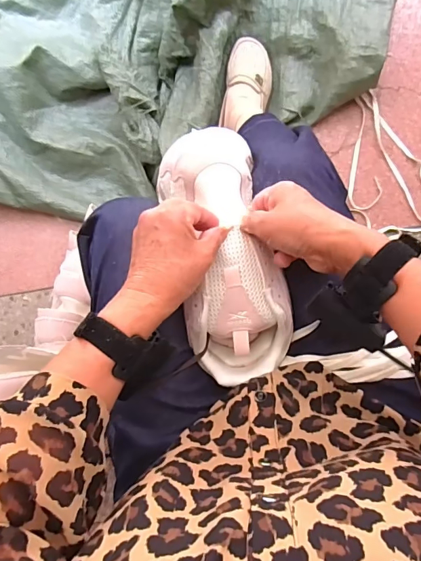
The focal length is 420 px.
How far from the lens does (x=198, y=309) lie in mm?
404

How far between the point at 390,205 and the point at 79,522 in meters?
0.782

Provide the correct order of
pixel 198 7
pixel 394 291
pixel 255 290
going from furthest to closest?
pixel 198 7 > pixel 255 290 > pixel 394 291

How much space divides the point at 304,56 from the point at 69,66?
0.436 metres

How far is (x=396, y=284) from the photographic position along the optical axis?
292mm

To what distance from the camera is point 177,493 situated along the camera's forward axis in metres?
0.277

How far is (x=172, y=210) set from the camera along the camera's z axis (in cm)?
34.9

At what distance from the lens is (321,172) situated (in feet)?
1.470

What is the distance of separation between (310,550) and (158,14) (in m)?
0.886

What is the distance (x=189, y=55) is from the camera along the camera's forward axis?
2.745 feet

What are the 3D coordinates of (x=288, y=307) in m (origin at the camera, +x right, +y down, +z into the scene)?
(0.078, 0.028, 0.411)

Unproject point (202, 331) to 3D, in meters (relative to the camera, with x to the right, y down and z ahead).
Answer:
(-0.007, 0.051, 0.405)

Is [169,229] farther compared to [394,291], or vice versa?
[169,229]

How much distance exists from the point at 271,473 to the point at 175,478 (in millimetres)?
71

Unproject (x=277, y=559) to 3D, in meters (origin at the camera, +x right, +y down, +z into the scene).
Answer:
(0.033, 0.136, 0.189)

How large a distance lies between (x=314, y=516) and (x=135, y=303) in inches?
7.76

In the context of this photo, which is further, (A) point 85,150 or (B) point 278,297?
(A) point 85,150

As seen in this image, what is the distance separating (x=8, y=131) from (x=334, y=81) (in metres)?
0.634

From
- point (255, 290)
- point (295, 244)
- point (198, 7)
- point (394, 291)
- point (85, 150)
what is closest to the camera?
point (394, 291)

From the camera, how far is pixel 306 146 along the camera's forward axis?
0.460 metres

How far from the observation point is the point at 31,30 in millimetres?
871

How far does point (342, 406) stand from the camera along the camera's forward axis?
15.28 inches

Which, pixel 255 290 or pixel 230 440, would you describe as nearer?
pixel 230 440
